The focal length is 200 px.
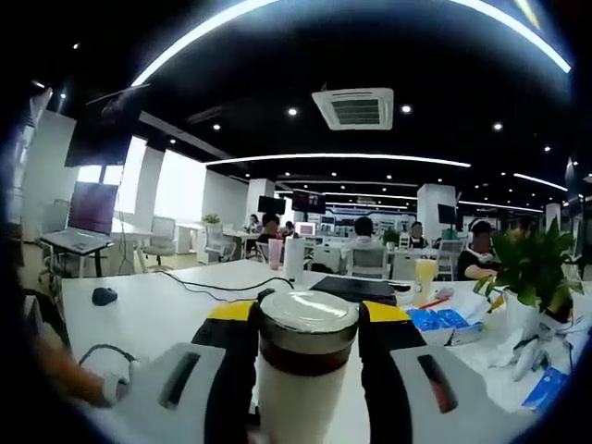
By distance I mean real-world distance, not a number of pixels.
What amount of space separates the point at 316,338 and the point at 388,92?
242.1 centimetres

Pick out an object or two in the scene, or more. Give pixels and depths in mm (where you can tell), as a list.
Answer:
- white table (166, 310): 382 mm
- cup lid (307, 319): 88 mm
- mouse (104, 295)
- potted plant (527, 268)
- black cable (230, 289)

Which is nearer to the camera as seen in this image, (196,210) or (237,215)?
(196,210)

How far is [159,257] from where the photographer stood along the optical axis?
2280 millimetres

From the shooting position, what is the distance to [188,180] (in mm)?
4691

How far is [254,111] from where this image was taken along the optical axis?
2921 millimetres

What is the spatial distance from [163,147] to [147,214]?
5.662 feet

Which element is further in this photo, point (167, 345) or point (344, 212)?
point (344, 212)

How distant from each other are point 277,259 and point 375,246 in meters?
1.369

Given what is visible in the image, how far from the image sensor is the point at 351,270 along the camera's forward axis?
2224 mm

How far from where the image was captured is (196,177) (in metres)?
4.997

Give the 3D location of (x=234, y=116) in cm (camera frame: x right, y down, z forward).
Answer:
(-130.6, -181.2, 306.0)

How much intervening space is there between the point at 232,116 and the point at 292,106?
1.177 m

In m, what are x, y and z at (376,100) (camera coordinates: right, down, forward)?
(0.843, -1.391, 1.956)

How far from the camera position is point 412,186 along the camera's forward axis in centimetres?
509.4

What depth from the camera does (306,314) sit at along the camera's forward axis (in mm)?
93

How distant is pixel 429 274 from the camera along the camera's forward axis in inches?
22.71

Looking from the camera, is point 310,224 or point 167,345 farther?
point 310,224
